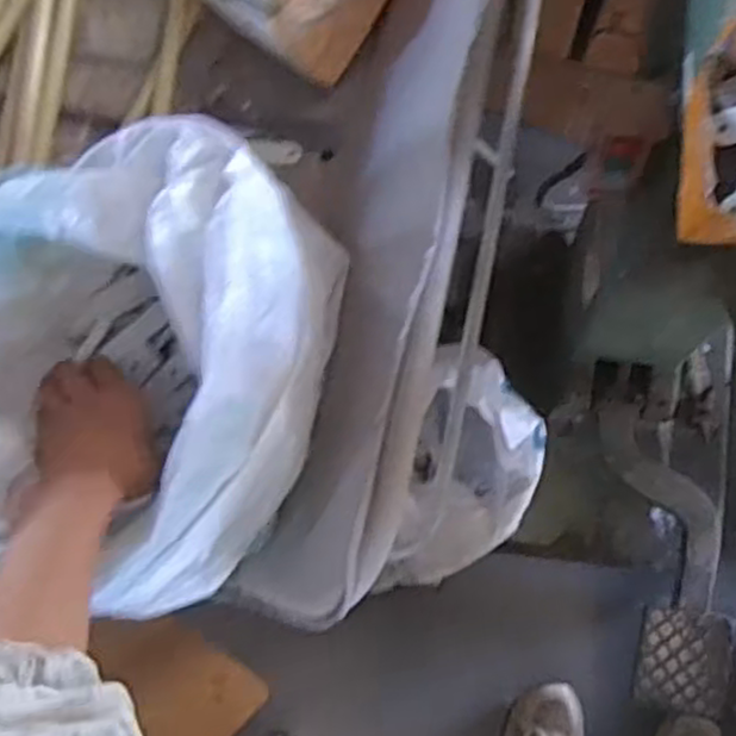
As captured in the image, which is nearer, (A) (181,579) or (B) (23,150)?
(A) (181,579)

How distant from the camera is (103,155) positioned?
0.588 metres

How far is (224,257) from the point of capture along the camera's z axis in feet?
1.621

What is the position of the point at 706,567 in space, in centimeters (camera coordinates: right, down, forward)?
(49.3, 29.0, 114.5)

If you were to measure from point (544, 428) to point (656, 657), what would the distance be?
1.262 feet

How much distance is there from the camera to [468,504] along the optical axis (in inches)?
45.66

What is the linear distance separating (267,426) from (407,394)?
85 mm

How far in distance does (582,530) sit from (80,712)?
0.958 metres

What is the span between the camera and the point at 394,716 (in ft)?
4.447

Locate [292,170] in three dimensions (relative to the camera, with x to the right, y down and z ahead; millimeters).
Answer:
(-56, -163, 711)

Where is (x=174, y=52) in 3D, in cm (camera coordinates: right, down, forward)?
(-15.2, -26.1, 73.0)

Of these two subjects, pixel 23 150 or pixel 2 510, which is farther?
pixel 23 150

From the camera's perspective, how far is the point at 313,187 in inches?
27.68

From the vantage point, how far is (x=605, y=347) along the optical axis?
1.016 meters

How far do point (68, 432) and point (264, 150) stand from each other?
0.285 m

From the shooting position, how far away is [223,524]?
53.8cm

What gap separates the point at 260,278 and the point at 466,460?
0.761 m

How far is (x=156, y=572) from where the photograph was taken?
1.738 feet

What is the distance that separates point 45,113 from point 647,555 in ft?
3.232

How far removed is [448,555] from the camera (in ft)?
3.871
